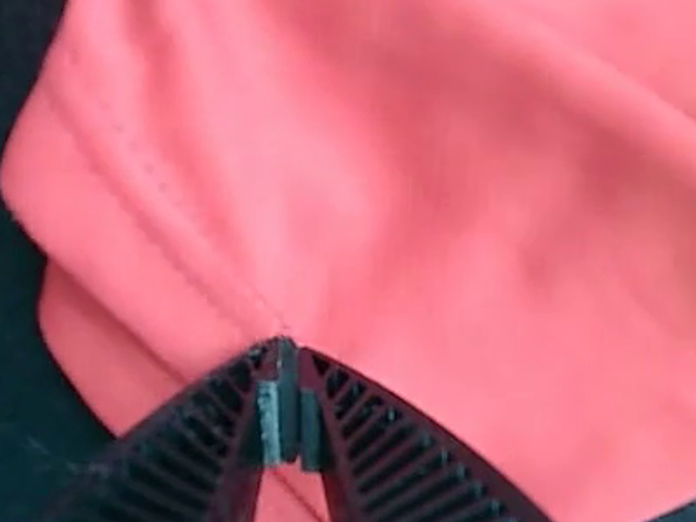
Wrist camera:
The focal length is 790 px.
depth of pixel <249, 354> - 124 mm
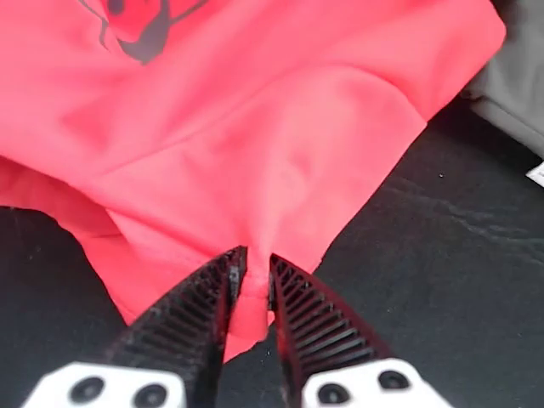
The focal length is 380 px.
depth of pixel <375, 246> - 236 mm
